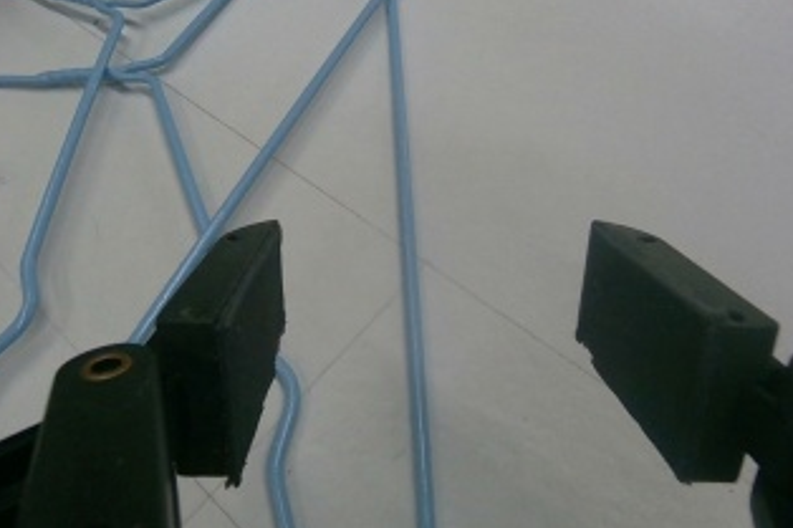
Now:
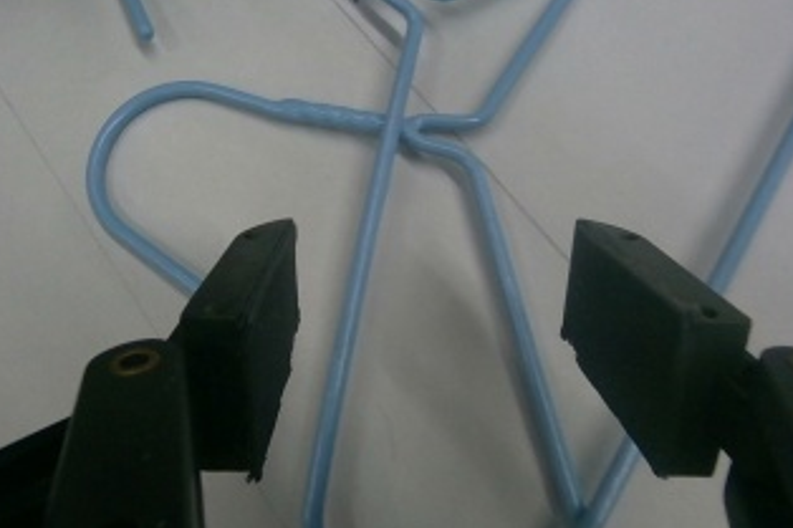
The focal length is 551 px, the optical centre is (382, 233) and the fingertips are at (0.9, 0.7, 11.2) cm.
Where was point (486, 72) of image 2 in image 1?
[171, 39]
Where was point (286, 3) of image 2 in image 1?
[48, 30]
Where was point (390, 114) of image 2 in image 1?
[99, 63]
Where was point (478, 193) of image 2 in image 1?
[159, 98]
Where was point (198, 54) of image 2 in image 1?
out of view
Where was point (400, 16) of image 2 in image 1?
[111, 19]
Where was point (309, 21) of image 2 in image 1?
[61, 36]
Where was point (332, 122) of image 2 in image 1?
[69, 78]
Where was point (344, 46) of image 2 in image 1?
[82, 43]
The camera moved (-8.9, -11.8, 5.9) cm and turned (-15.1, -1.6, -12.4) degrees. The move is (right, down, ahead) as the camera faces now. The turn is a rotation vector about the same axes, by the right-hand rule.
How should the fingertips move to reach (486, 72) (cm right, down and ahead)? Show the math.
Same point in image 1: (171, 39)
Lens distortion: small
Corrected for the turn = (171, 39) rotated by (15.1, 1.6, 12.4) degrees = (227, -190)
Shift in y = -190 - 72 = -262 px
Pixels from centre = -190 - 233 = -423 px
Depth = (focal length * move down - pixels from centre * move ahead) / shift = (551 * (-11.8) - (-423) * 5.9) / (-262) = (-6501.8 - (-2495.7)) / (-262) = -4006.1 / (-262) = 15.3 cm
Right of the camera = (x - centre x) * depth / focal length = (486 - 382) * 15.3 / 551 = 2.9 cm
Down from the camera = (y - centre y) * depth / focal length = (72 - 233) * 15.3 / 551 = -4.5 cm
From the fingertips = (right, down, depth) - fingertips = (2.9, -4.5, 15.3) - (0.9, 0.7, 11.2) = (2.0, -5.2, 4.1) cm
If I closed now, would that point be between the fingertips? no
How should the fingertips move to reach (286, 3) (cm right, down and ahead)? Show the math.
Same point in image 1: (48, 30)
Lens distortion: small
Corrected for the turn = (48, 30) rotated by (15.1, 1.6, 12.4) degrees = (91, -232)
Shift in y = -232 - 3 = -235 px
Pixels from centre = -232 - 233 = -465 px
Depth = (focal length * move down - pixels from centre * move ahead) / shift = (551 * (-11.8) - (-465) * 5.9) / (-235) = (-6501.8 - (-2743.5)) / (-235) = -3758.3 / (-235) = 16.0 cm
Right of the camera = (x - centre x) * depth / focal length = (286 - 382) * 16.0 / 551 = -2.8 cm
Down from the camera = (y - centre y) * depth / focal length = (3 - 233) * 16.0 / 551 = -6.7 cm
From the fingertips = (right, down, depth) - fingertips = (-2.8, -6.7, 16.0) - (0.9, 0.7, 11.2) = (-3.7, -7.4, 4.8) cm
If I closed now, would that point be between the fingertips? no
